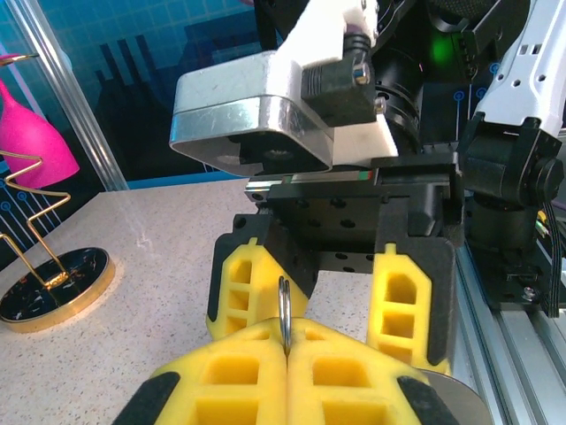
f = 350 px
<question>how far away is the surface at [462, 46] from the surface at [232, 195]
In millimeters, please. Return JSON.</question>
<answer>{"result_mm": 521}</answer>
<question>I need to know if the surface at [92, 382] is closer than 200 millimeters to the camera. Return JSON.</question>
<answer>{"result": false}</answer>
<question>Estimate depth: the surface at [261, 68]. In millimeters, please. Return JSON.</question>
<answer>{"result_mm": 90}</answer>
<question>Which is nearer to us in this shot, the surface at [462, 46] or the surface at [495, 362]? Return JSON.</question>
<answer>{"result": "surface at [462, 46]"}</answer>
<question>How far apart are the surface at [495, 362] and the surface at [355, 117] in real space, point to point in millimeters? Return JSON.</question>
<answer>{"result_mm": 292}</answer>
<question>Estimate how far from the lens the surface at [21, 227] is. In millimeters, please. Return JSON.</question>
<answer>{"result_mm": 652}</answer>
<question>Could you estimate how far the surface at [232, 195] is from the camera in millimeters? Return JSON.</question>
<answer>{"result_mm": 664}</answer>
